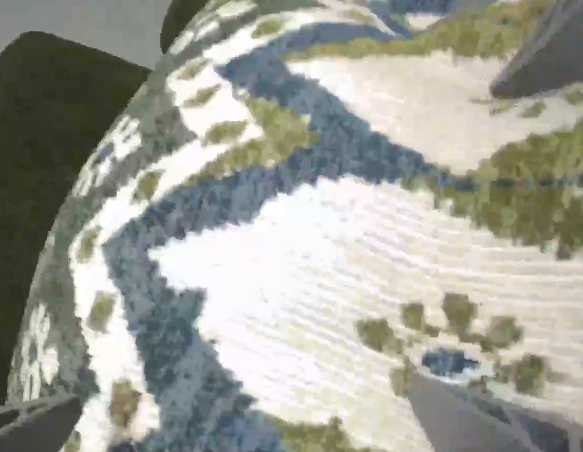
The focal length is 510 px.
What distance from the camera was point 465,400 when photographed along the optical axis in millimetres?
92

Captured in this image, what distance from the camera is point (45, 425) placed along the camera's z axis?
89 mm

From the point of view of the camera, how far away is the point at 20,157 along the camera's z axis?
22.85 inches

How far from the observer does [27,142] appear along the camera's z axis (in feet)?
1.949

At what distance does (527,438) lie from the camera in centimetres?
7.7

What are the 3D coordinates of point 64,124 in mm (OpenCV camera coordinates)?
(-288, -134, 624)

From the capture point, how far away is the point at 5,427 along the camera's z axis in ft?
0.260

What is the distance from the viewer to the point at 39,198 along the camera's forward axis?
0.555 meters

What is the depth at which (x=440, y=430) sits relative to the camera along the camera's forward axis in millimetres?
101

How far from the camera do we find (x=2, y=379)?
0.438 metres
